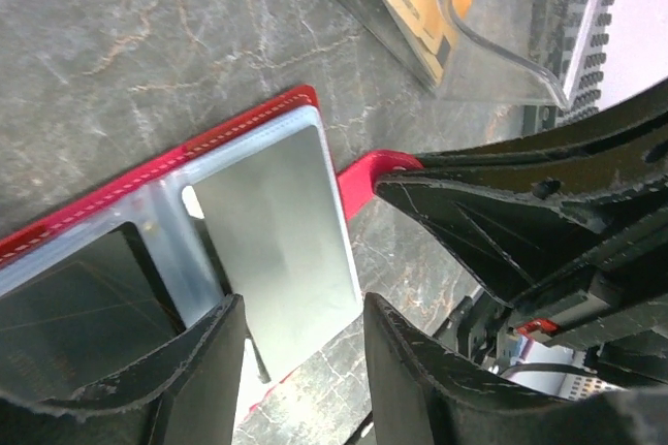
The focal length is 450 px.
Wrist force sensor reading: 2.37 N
What distance separates the pale grey plastic card @ (277, 243) from the camera? In m, please.
0.158 m.
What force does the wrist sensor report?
2.37 N
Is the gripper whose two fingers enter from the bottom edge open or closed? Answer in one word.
Open
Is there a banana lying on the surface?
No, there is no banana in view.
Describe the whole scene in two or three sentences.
A red-edged holder with clear plastic sleeves lies on a grey, marbled surface, with flat cards or panels in the sleeves. Two black fingers reach in from the bottom of the view, while another black gripper-like device on the right meets a red strip at the holder's edge. A clear plastic container with yellow-orange items sits near the top.
